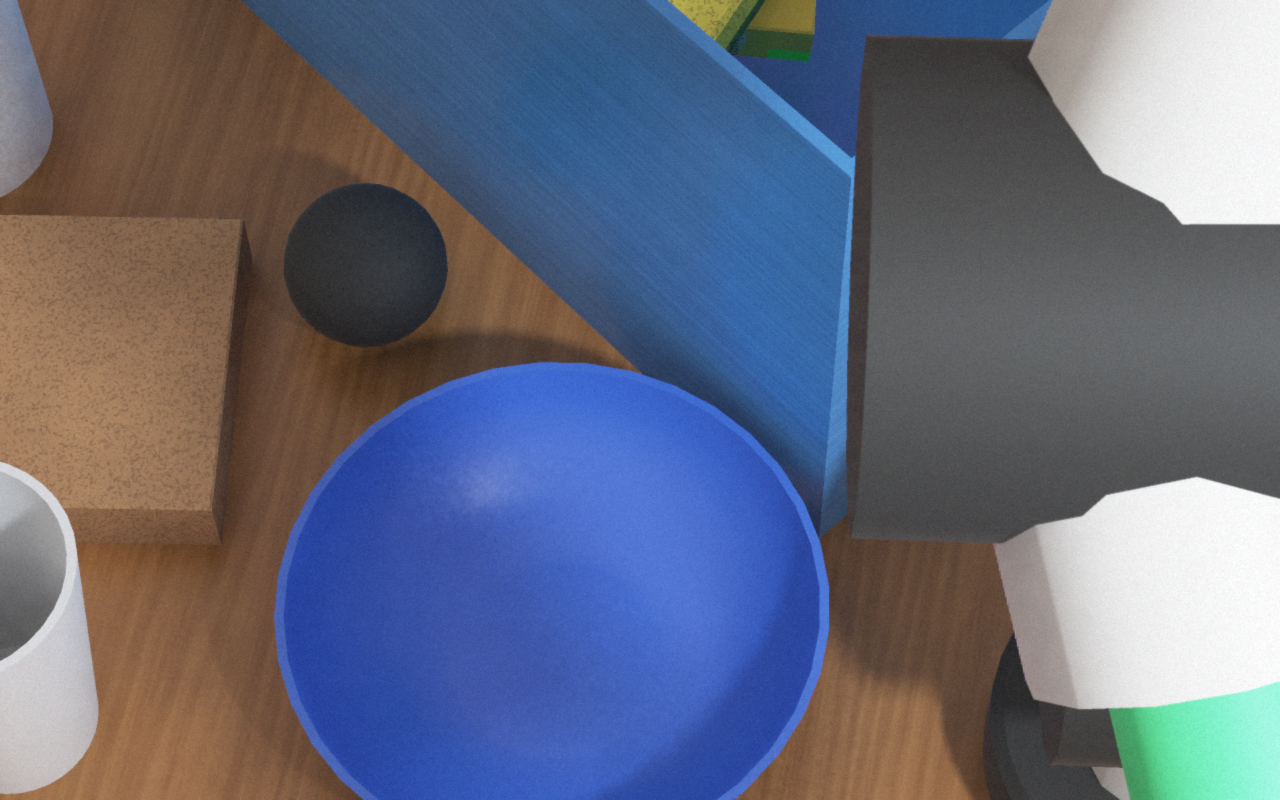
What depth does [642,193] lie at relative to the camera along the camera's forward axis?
966 millimetres

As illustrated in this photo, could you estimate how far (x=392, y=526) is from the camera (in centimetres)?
101.9

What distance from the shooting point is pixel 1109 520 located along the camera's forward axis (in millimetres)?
550

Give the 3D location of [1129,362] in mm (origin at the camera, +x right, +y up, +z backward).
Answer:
(85, 7, -532)

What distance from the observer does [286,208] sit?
3.620ft

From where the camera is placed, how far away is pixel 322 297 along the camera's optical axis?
1.03 metres

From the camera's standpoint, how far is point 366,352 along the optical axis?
1073 mm

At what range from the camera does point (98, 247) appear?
1.06 m

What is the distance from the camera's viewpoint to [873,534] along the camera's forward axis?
0.57 m

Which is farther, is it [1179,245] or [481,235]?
[481,235]

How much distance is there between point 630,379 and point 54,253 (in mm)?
212

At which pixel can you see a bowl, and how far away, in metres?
(552, 596), 1.021 metres

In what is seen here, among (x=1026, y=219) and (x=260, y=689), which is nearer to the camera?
(x=1026, y=219)

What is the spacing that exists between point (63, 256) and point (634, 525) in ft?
0.73

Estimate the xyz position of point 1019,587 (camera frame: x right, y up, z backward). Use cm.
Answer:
(7.1, -3.5, -57.3)

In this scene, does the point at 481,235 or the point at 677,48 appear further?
the point at 481,235

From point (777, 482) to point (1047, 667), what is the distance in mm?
425

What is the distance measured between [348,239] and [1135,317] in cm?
53.5
